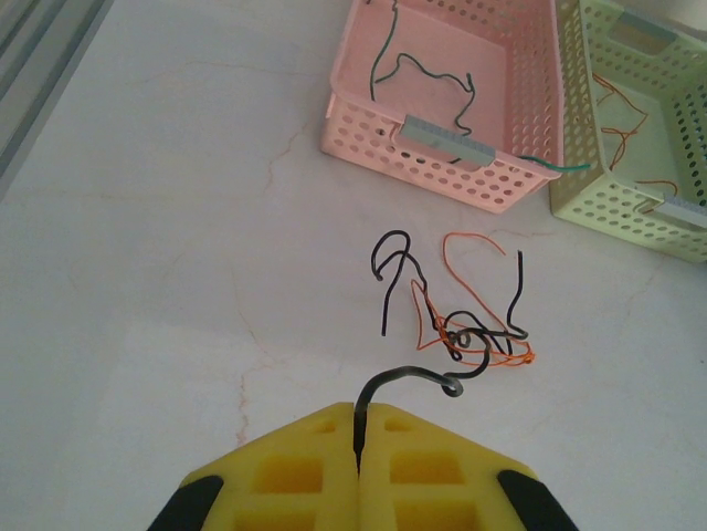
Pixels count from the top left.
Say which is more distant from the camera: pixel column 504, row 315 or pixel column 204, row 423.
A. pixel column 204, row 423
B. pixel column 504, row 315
B.

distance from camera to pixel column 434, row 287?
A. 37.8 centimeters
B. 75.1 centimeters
A.

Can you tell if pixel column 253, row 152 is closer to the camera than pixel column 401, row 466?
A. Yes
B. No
B.

